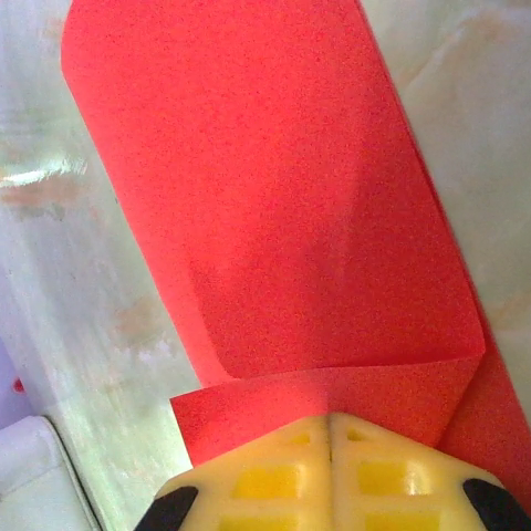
[INFO] the red paper located at (248, 126) horizontal side vs hand: left
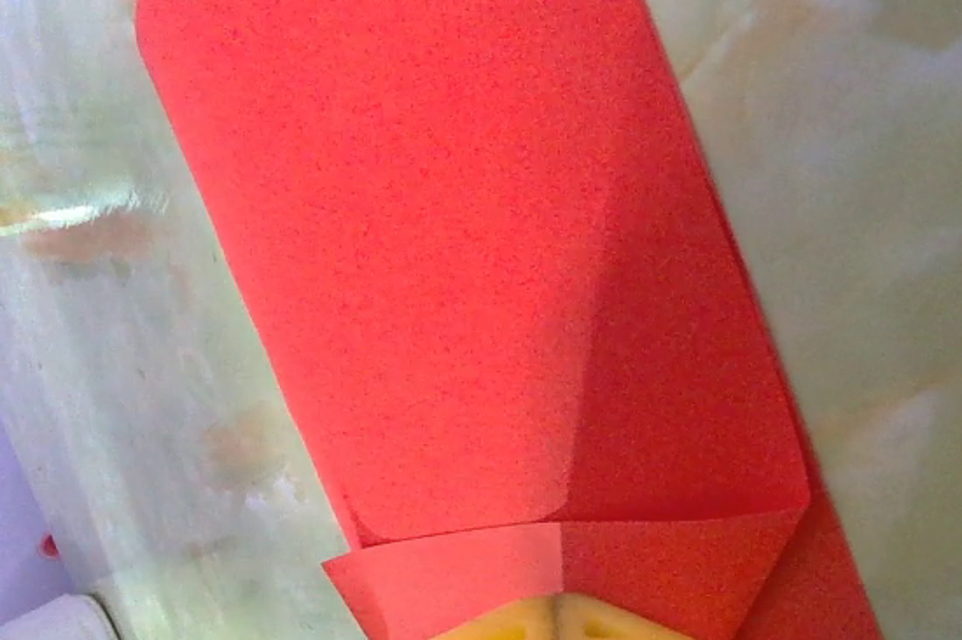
[INFO] the red paper located at (439, 146) horizontal side vs hand: left
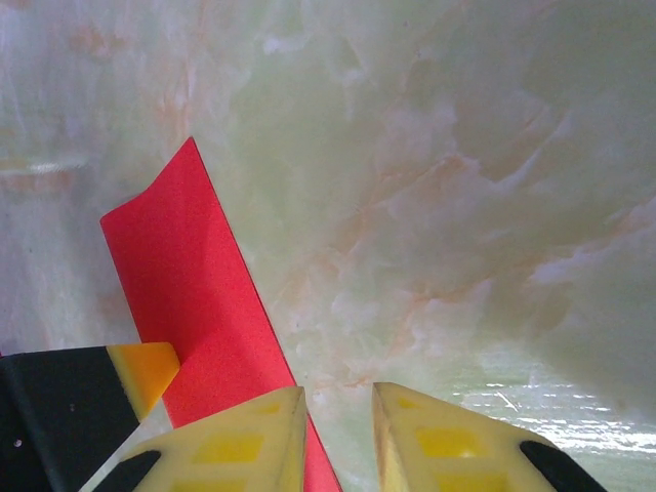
[INFO] the red paper located at (180, 267) horizontal side vs hand: left
